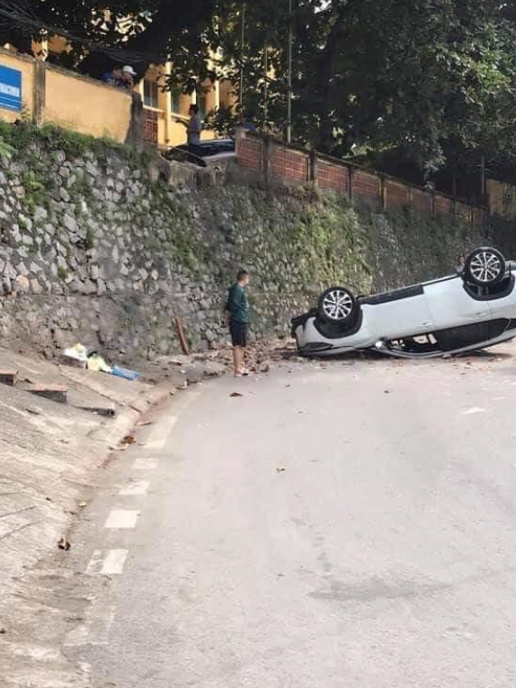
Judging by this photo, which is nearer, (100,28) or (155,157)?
(155,157)

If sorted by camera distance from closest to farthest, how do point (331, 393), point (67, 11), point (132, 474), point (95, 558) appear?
1. point (95, 558)
2. point (132, 474)
3. point (331, 393)
4. point (67, 11)

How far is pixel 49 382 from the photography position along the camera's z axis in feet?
37.1

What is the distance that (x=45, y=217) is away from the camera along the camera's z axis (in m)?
14.1

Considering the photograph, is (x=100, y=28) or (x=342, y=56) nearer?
(x=100, y=28)

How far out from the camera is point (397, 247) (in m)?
29.8

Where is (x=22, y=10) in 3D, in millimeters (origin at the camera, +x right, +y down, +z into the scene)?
(-4312, -6114, 16211)

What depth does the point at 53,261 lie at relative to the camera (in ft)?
46.0

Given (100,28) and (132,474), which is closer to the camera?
(132,474)

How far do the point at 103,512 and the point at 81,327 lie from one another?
8.07 metres

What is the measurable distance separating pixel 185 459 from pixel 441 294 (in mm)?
8647

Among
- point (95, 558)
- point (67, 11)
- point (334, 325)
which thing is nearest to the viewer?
point (95, 558)

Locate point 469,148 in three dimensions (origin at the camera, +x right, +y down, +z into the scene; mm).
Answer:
(8068, -7431, 33829)

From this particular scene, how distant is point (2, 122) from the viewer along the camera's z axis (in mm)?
13414

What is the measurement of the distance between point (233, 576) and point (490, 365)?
1091 centimetres

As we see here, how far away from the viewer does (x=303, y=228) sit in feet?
78.6

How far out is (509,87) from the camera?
81.9ft

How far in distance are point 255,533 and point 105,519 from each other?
3.75 ft

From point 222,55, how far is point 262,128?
2.70 metres

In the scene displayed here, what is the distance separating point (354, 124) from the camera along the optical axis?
1085 inches

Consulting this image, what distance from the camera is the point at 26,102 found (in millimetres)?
13985

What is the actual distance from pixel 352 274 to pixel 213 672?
22.9 m

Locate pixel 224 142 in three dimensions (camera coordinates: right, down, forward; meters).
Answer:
(-0.83, -4.97, 21.95)
